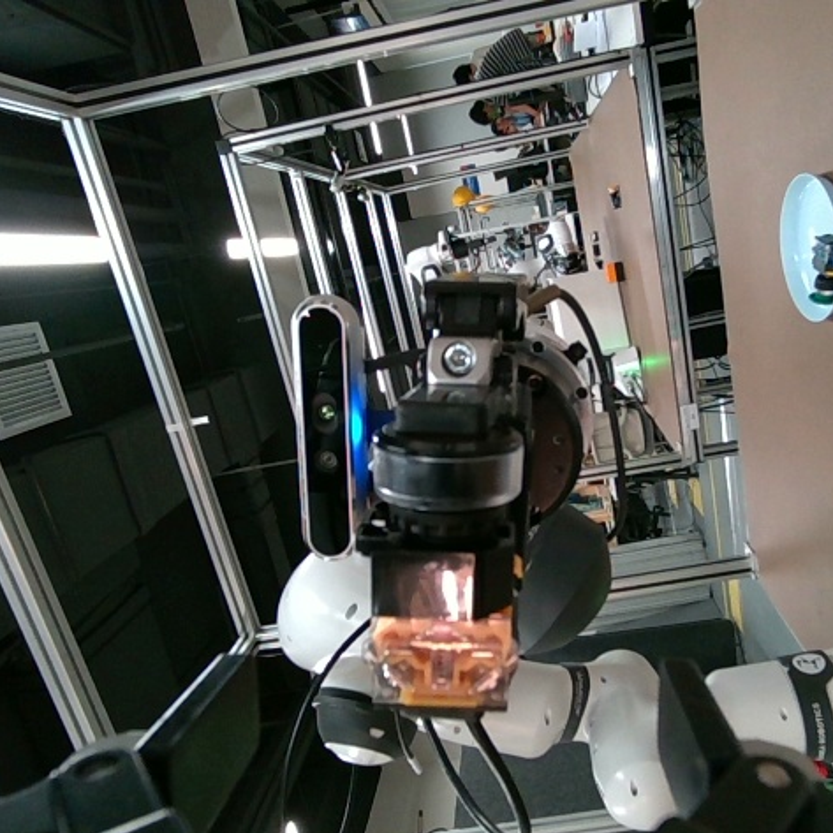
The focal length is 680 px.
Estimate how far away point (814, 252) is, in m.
0.867
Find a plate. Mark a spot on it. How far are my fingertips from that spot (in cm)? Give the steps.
Where the fingertips would meet: at (463, 673), depth ≈ 16.4 cm
Plate: at (814, 210), depth ≈ 85.7 cm
Ahead = object depth − fingertip depth = 85.7 − 16.4 = 69.3 cm
Right of the fingertips ≈ 39.9 cm
Down from the fingertips ≈ -33.2 cm
Straight-line distance = √(ahead² + right² + down²) = √(69.3² + 39.9² + (-33.2)²) = 86.6 cm
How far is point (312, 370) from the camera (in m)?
0.291
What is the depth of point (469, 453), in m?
0.172
